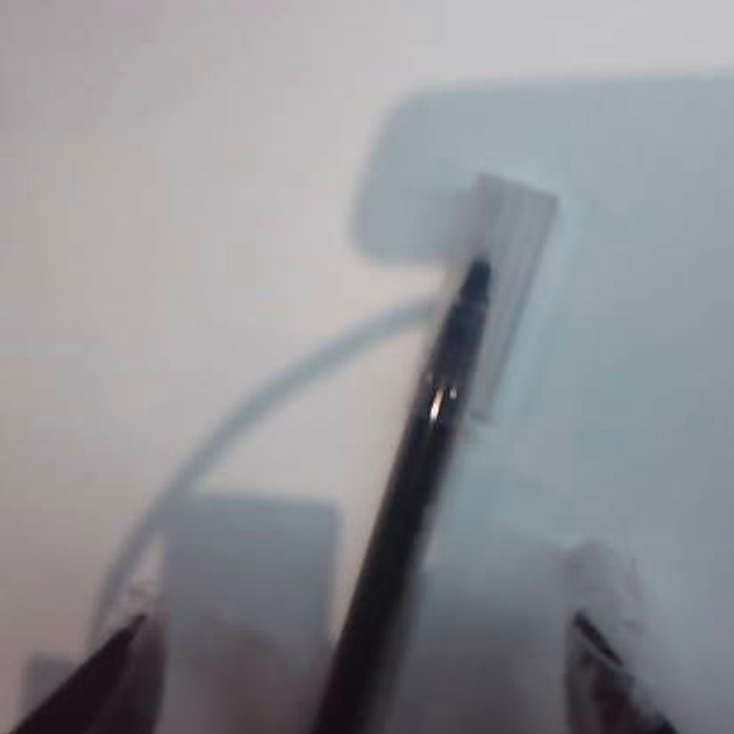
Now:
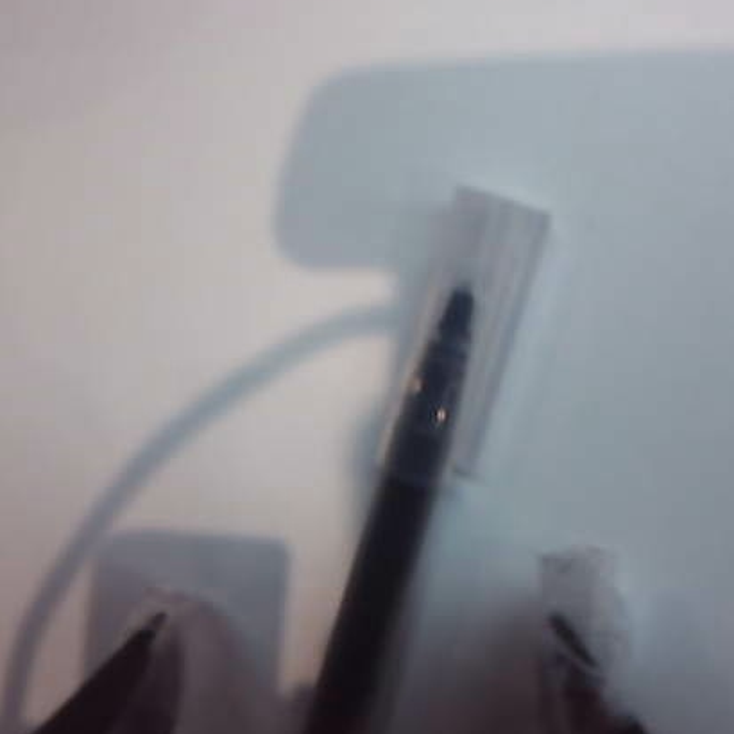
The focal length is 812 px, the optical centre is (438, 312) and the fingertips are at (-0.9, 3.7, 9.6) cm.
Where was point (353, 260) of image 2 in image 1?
[412, 249]
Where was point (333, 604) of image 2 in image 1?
[359, 560]
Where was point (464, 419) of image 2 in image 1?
[481, 371]
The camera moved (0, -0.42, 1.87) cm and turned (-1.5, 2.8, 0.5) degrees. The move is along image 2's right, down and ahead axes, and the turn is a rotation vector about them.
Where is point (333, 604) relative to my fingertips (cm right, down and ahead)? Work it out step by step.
Same point in image 1: (359, 560)
Lens distortion: small
With the camera's turn undone = (359, 560) rotated by (1.5, -2.8, -0.5) degrees = (322, 539)
Shift in y = 539 - 604 = -65 px
Pixels from centre = 539 - 312 = 227 px
Depth = (focal length * move down - pixels from centre * move ahead) / shift = (812 * (-0.42) - 227 * 1.87) / (-65) = (-341.04 - 424.49) / (-65) = -765.53 / (-65) = 11.8 cm
Right of the camera = (x - centre x) * depth / focal length = (333 - 438) * 11.8 / 812 = -1.5 cm
Down from the camera = (y - centre y) * depth / focal length = (604 - 312) * 11.8 / 812 = 4.2 cm
Offset = (right, down, depth) - fingertips = (-1.5, 4.2, 11.8) - (-0.9, 3.7, 9.6) = (-0.6, 0.5, 2.2) cm
If I closed now, would that point be between the fingertips? no
